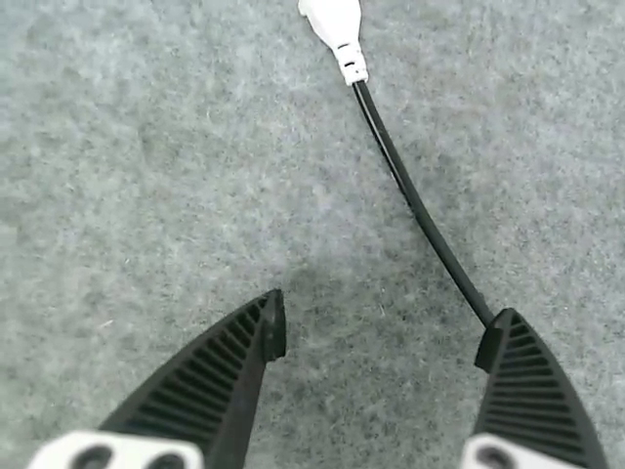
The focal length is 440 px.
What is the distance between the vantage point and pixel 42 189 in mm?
143

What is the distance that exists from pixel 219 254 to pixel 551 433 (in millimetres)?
106

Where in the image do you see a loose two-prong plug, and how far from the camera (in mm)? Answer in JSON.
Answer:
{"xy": [333, 21], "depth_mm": 166}

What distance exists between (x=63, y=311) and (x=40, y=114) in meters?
0.065

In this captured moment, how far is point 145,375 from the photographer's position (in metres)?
0.139

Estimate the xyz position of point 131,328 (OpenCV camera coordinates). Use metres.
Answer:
(-0.056, 0.031, 0.141)

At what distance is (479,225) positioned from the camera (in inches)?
7.02

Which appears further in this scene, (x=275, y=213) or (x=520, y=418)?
(x=275, y=213)

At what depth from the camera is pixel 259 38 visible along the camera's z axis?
6.59 inches

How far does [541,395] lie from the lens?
9.5 cm

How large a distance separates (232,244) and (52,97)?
77mm

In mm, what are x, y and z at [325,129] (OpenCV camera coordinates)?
(7, -38, 169)

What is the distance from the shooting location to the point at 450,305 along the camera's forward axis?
0.555 ft

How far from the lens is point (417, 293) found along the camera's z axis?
0.167 m

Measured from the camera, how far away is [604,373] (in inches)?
7.13

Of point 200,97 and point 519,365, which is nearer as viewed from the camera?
point 519,365

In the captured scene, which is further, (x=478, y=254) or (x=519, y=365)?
(x=478, y=254)

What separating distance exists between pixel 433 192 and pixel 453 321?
0.165ft
